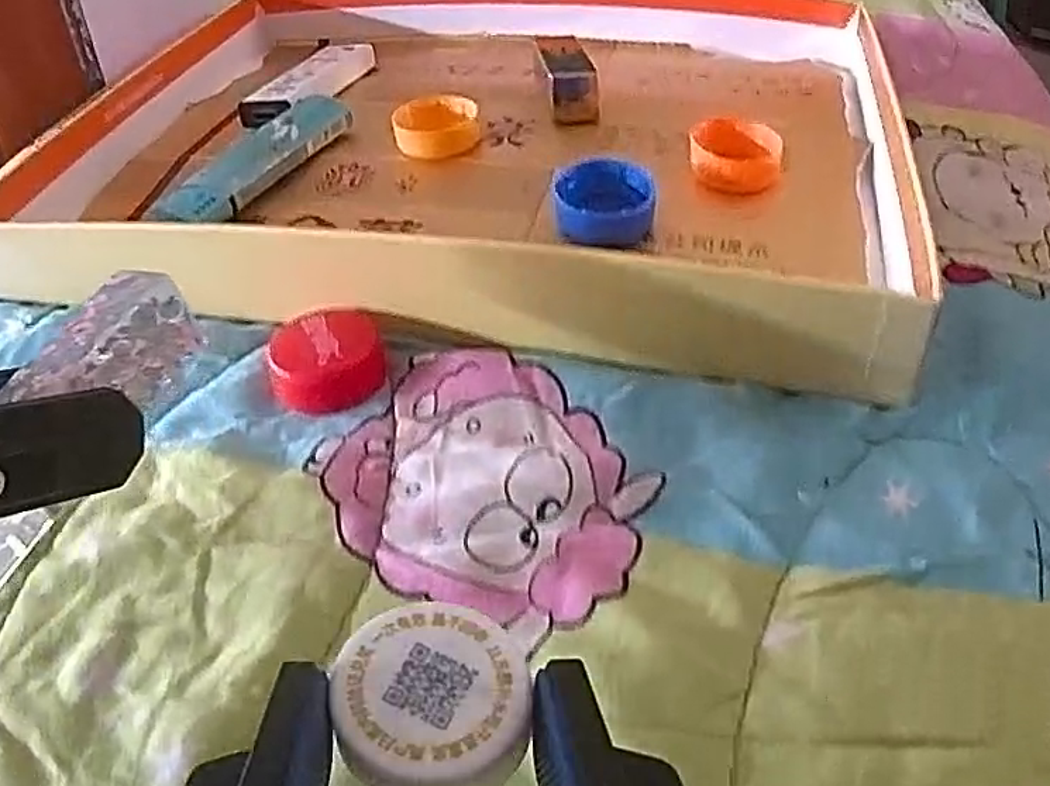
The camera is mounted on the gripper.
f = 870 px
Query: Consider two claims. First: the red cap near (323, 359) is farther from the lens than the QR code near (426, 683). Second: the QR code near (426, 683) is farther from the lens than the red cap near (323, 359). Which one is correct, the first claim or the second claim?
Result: the first claim
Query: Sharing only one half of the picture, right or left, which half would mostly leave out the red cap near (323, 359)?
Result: right
